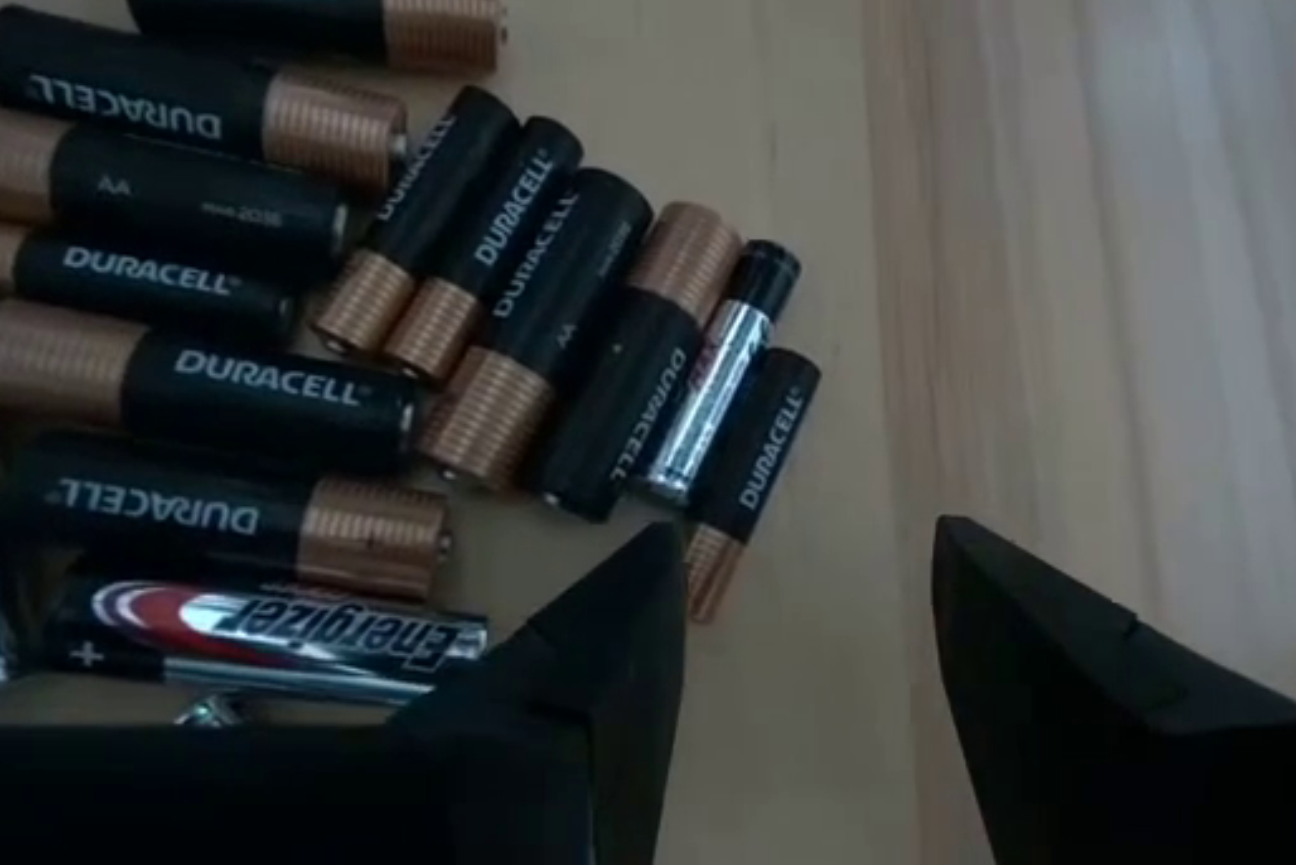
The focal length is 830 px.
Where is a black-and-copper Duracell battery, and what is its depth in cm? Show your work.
Location: (79, 71)
Edges: (183, 141), (205, 53)
Span in the image = √((205 - 183)² + (141 - 53)²) = 91 px
Physical span ≈ 1.2 cm
Depth = focal length · physical span / span in the image = 830 · 1.2 / 91 = 10.9 cm
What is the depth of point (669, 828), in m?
0.117
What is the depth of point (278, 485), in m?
0.102
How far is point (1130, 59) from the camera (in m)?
0.169
